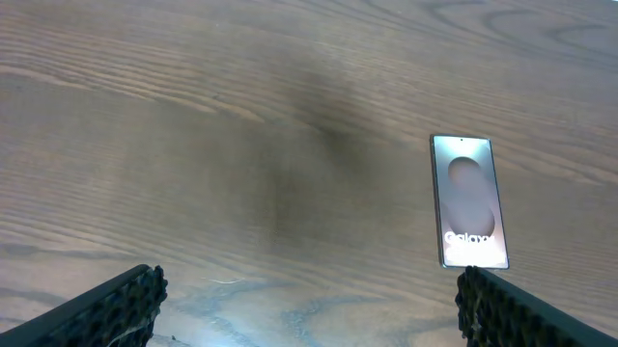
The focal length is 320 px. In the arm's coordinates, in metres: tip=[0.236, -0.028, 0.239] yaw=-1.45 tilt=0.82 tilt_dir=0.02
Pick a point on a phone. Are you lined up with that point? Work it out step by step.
Phone: at (466, 198)
Spot straight below the gripper: (284, 290)
Error right in the picture ≈ 0.217 m
Error up in the picture ≈ 0.106 m
Picture right, in the arm's axes = (cos(yaw), sin(yaw)) = (cos(-1.45), sin(-1.45)) = (0.121, -0.993)
Picture up, in the arm's axes = (-sin(yaw), cos(yaw)) = (0.993, 0.121)
Move = error right × picture right + error up × picture up = 0.217 × (0.121, -0.993) + 0.106 × (0.993, 0.121) = (0.132, -0.203) m
New position = tip + move = (0.236, -0.028) + (0.132, -0.203) = (0.368, -0.231) m
Distance to move = √(0.132² + (-0.203)²) = 0.242 m
Lined up (within 0.02 m)? 0.242 ≥ 0.02, so no
